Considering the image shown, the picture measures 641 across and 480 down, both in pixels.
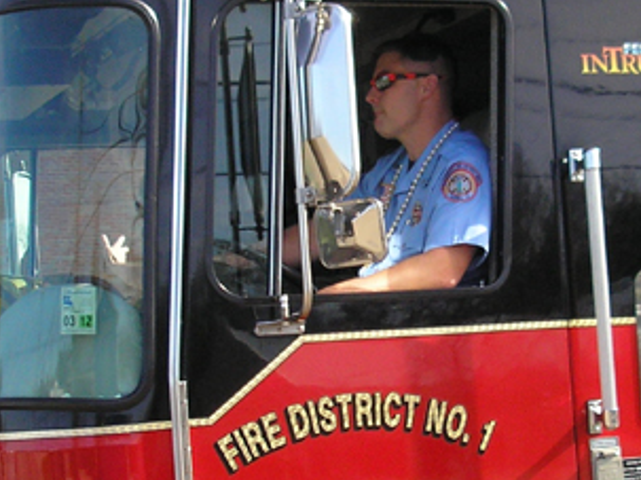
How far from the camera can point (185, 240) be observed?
3.27 m

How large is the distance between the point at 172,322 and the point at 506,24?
1175 mm

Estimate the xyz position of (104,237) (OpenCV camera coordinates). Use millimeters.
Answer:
(-497, -4, 3274)

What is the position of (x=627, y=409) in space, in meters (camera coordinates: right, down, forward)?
(0.78, 0.43, 3.57)

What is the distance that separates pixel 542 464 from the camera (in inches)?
137

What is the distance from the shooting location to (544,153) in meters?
3.64

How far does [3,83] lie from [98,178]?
13.5 inches

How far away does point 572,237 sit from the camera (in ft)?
11.8

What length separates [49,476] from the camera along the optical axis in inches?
124

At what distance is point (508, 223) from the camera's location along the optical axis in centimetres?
357

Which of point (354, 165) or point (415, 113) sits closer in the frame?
point (354, 165)

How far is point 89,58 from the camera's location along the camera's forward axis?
3336 mm

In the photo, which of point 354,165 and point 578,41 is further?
point 578,41

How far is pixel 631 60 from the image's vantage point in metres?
3.74

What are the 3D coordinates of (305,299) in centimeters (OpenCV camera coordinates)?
(-3, 13, 321)

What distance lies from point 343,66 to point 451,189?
67 centimetres

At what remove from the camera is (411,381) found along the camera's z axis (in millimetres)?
3390

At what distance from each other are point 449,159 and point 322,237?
0.71 m

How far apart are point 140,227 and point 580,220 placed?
44.7 inches

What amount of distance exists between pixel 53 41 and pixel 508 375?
1357mm
